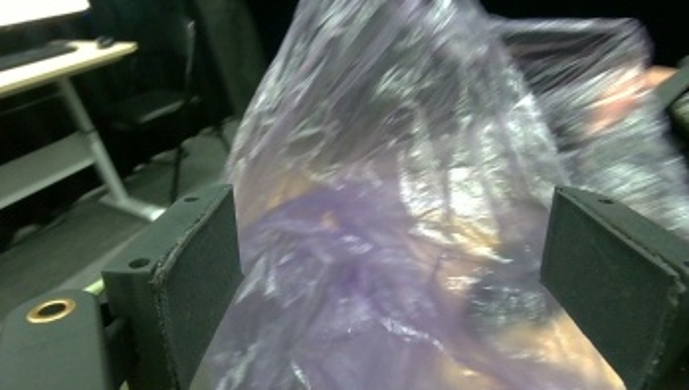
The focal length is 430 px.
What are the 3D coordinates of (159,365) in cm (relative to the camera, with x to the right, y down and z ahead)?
(-3.0, 2.8, 7.0)

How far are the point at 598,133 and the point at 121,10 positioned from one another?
2.211m

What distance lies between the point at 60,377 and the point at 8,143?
214.9cm

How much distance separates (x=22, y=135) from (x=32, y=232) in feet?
1.473

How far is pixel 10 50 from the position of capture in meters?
1.645

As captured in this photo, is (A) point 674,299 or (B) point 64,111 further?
(B) point 64,111

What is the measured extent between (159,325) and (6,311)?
1.904m

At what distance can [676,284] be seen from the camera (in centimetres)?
6.4

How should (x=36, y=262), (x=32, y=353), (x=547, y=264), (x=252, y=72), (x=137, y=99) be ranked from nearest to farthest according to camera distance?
1. (x=32, y=353)
2. (x=547, y=264)
3. (x=252, y=72)
4. (x=36, y=262)
5. (x=137, y=99)

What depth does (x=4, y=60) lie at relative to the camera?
150.3cm

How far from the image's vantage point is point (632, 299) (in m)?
0.073

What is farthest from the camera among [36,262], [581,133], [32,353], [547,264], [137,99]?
[137,99]

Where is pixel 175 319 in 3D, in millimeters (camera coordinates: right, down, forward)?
(-29, 21, 73)

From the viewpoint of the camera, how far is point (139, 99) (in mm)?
1959

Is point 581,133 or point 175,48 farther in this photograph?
point 175,48

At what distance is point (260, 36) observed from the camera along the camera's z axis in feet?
4.524

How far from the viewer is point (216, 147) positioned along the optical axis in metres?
2.431

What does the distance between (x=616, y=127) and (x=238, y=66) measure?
1.412 meters

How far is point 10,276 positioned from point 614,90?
2.123m

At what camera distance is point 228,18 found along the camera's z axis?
1331 mm

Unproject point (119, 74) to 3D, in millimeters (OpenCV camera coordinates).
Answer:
(-1044, -561, 2032)

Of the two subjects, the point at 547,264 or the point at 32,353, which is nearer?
the point at 32,353

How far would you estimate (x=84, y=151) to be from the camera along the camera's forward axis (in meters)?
1.900
